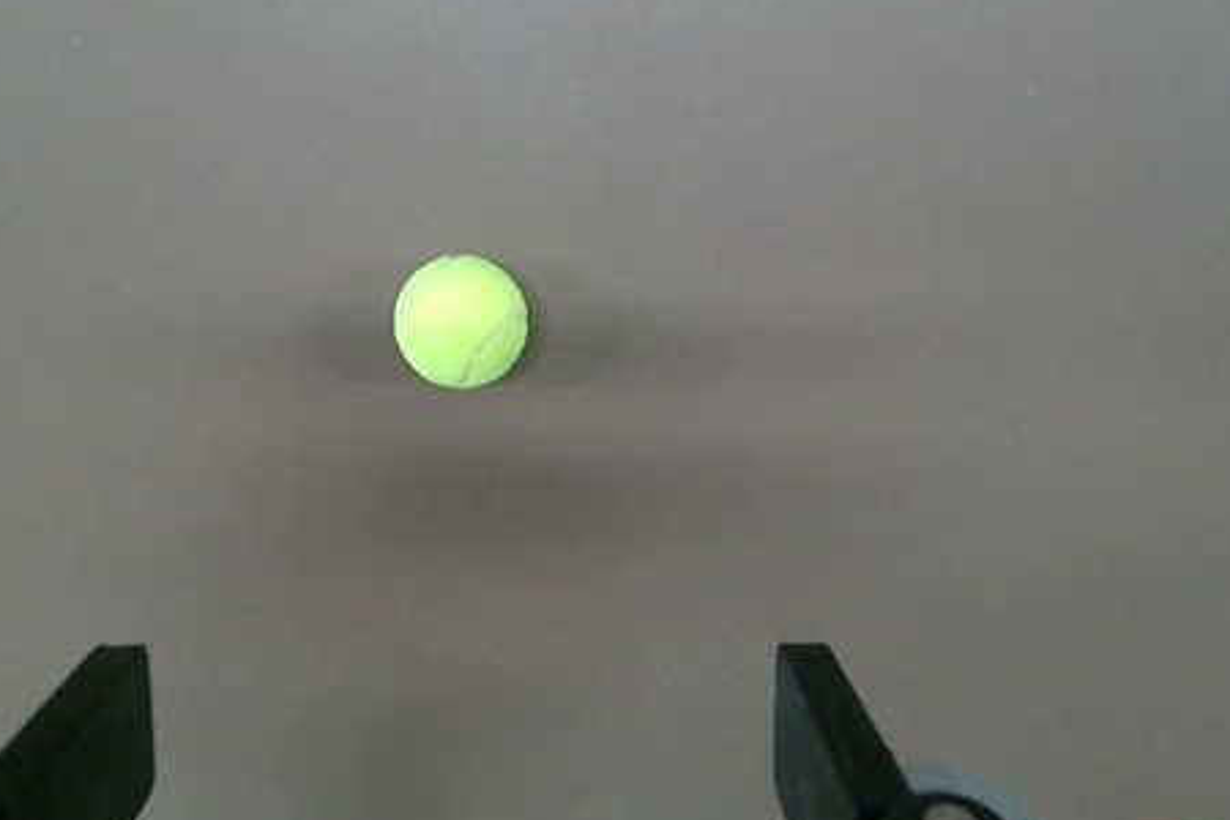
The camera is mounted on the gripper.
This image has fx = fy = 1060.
To fit around the tennis ball at 460,329, the fingers should spread 0.064 metres.
In this image, the depth of the tennis ball at 460,329 is roughly 0.509 metres.
